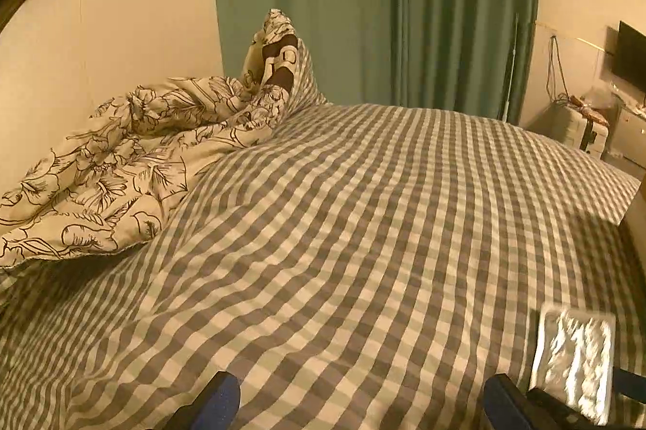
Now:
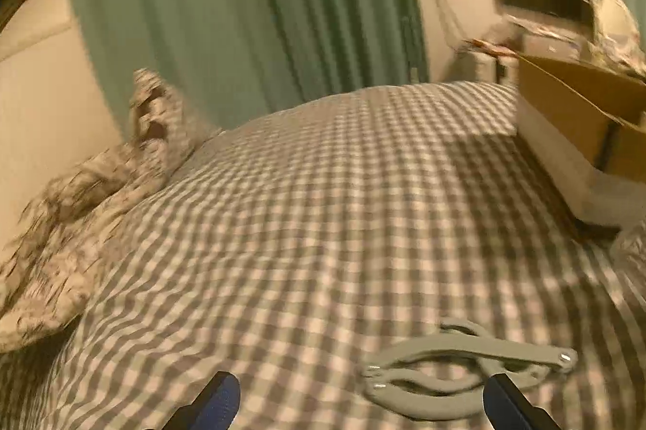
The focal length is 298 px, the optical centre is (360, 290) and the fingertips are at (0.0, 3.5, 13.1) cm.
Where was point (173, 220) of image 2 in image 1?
[298, 185]
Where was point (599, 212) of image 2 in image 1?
out of view
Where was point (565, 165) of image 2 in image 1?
out of view
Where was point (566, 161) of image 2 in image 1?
out of view
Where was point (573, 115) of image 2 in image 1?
out of view
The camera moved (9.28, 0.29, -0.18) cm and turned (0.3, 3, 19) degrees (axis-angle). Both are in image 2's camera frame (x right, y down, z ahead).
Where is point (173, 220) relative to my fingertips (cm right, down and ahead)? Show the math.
Same point in image 1: (298, 185)
Lens distortion: too large to triangulate
Depth by eye ~ 25.8 cm
Right of the camera ~ -19.3 cm
Down from the camera ~ -7.3 cm
Offset = (right, down, depth) - fingertips = (-19.3, -7.3, 25.8) - (0.0, 3.5, 13.1) = (-19.3, -10.8, 12.7) cm
Between the fingers? no
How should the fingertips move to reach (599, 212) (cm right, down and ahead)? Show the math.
Same point in image 1: out of view, so can't triangulate
Depth by eye ~ 16.4 cm
Right of the camera ~ 18.0 cm
Down from the camera ~ -5.9 cm
Offset = (right, down, depth) - fingertips = (18.0, -5.9, 16.4) - (0.0, 3.5, 13.1) = (18.0, -9.4, 3.3) cm
Between the fingers? no
